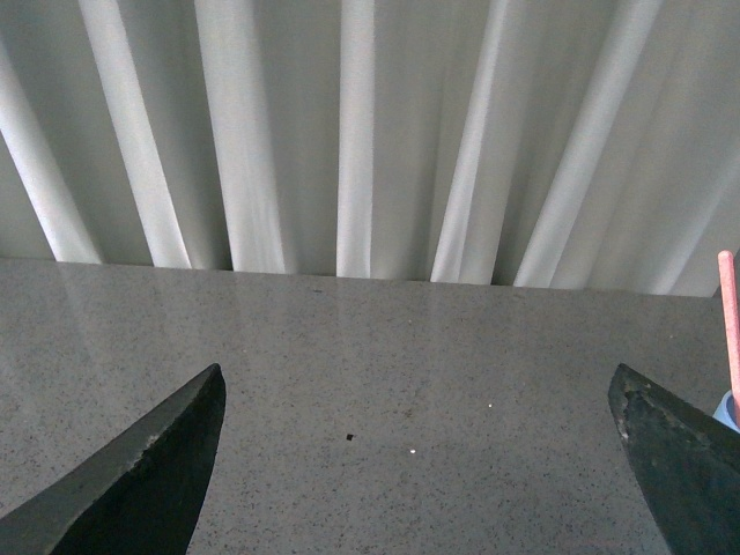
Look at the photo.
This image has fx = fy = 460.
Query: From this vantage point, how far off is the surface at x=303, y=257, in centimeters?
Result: It's 67.7cm away.
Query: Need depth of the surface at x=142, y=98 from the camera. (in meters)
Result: 0.519m, roughly.
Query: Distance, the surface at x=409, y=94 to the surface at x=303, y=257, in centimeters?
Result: Somewhere around 27.4cm.
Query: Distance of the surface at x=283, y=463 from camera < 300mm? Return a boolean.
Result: False
